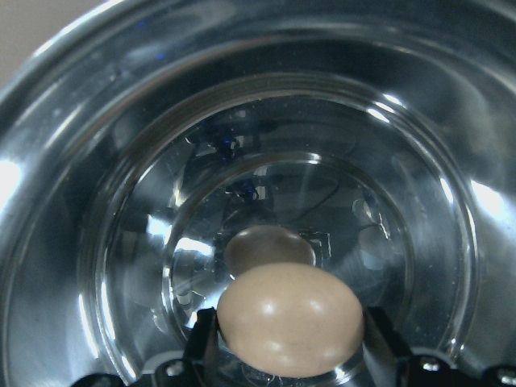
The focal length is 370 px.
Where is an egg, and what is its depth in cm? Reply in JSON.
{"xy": [291, 318], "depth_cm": 14.0}
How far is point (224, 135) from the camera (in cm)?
17.8
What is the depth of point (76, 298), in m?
0.16
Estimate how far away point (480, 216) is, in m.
0.18
